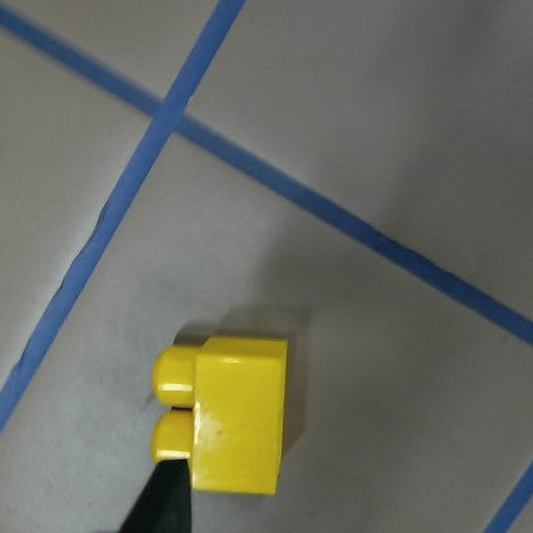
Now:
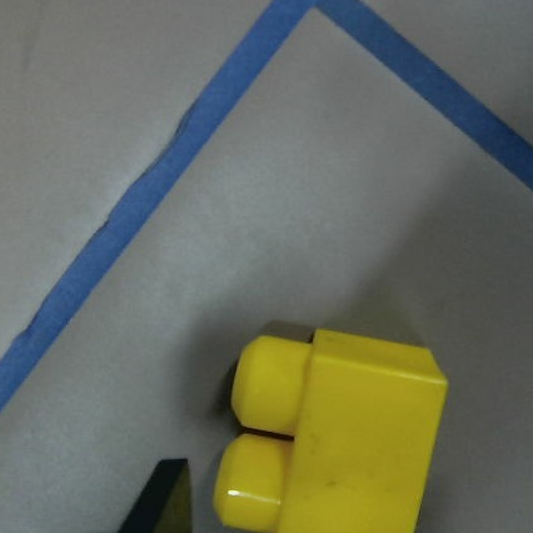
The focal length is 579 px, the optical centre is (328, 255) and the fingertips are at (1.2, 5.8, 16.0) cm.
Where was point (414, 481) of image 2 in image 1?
[272, 423]
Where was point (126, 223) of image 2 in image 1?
[75, 284]
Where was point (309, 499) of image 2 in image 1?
[207, 445]
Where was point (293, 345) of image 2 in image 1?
[187, 351]
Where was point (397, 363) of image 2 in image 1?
[252, 352]
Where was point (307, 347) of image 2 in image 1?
[196, 350]
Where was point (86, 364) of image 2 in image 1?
[63, 377]
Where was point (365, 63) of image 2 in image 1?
[214, 161]
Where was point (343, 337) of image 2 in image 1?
[223, 340]
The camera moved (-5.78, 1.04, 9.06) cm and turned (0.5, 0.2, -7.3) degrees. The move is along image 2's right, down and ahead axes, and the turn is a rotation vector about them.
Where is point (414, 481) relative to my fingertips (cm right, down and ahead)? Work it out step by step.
Match in image 1: (272, 423)
Lens distortion: small
Corrected for the turn = (272, 423) rotated by (-0.5, -0.2, 7.3) degrees = (249, 420)
Shift in x = 249 − 414 = -165 px
Pixels from centre = 249 − 328 = -79 px
Depth = (focal length × move right − pixels from centre × move ahead) / shift = (579 × (-5.78) − (-79) × 9.06) / (-165) = (-3346.62 − (-715.74)) / (-165) = -2630.88 / (-165) = 15.9 cm
Right of the camera = (x − centre x) × depth / focal length = (414 − 328) × 15.9 / 579 = 2.4 cm
Down from the camera = (y − centre y) × depth / focal length = (481 − 255) × 15.9 / 579 = 6.2 cm
Offset = (right, down, depth) − fingertips = (2.4, 6.2, 15.9) − (1.2, 5.8, 16.0) = (1.2, 0.4, -0.1) cm
Would the fingertips close on that exact spot? yes
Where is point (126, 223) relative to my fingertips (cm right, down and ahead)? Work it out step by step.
Match in image 1: (75, 284)
Lens distortion: small
Corrected for the turn = (75, 284) rotated by (-0.5, -0.2, 7.3) degrees = (71, 257)
Shift in x = 71 − 126 = -55 px
Pixels from centre = 71 − 328 = -257 px
Depth = (focal length × move right − pixels from centre × move ahead) / shift = (579 × (-5.78) − (-257) × 9.06) / (-55) = (-3346.62 − (-2328.42)) / (-55) = -1018.2 / (-55) = 18.5 cm
Right of the camera = (x − centre x) × depth / focal length = (126 − 328) × 18.5 / 579 = -6.5 cm
Down from the camera = (y − centre y) × depth / focal length = (223 − 255) × 18.5 / 579 = -1.0 cm
Offset = (right, down, depth) − fingertips = (-6.5, -1.0, 18.5) − (1.2, 5.8, 16.0) = (-7.7, -6.8, 2.5) cm
Would the fingertips close on that exact spot? no
